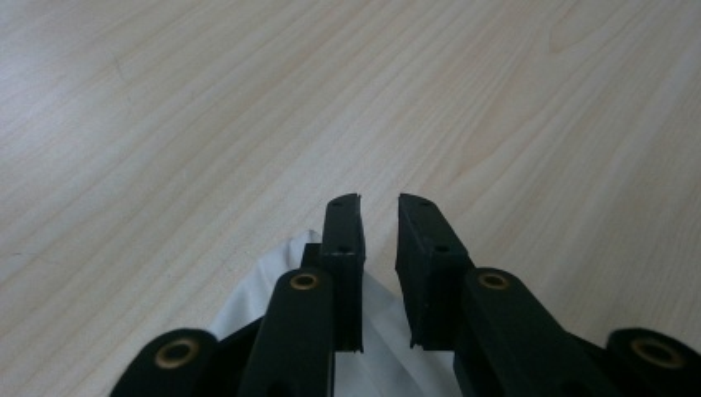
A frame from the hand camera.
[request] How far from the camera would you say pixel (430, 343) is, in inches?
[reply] 3.1 inches.
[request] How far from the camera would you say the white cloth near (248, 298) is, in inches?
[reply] 5.2 inches.
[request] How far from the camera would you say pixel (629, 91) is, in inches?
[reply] 7.2 inches.
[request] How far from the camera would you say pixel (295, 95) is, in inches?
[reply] 6.8 inches.
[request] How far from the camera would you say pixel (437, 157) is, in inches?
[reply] 6.4 inches.
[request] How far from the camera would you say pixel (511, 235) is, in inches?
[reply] 6.0 inches.
